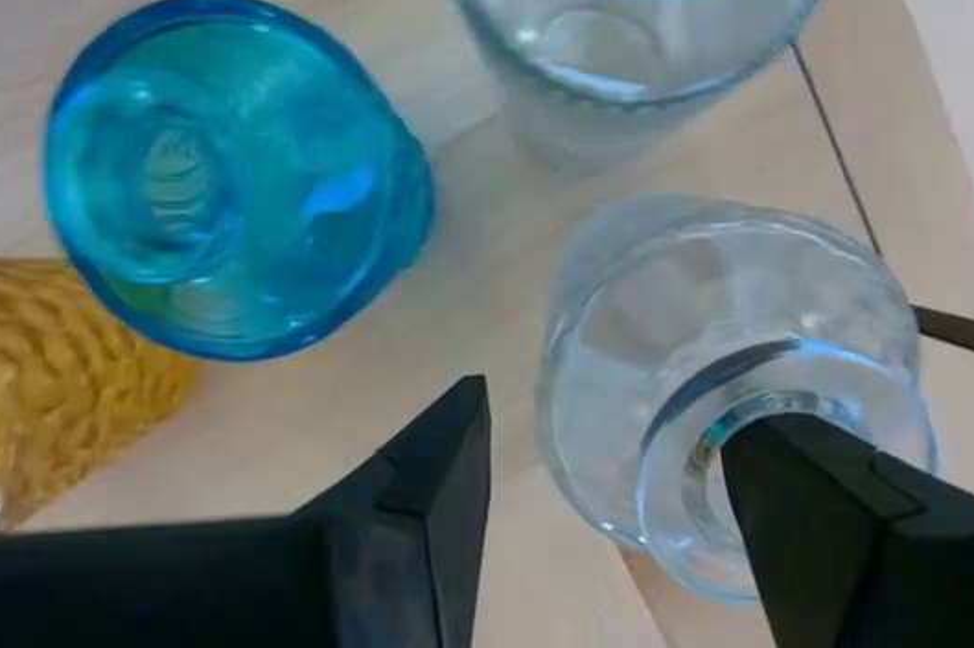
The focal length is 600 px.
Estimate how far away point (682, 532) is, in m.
0.095
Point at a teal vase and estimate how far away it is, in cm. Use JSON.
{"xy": [218, 170], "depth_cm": 9.9}
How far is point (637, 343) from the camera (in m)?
0.097
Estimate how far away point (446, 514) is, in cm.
7.1
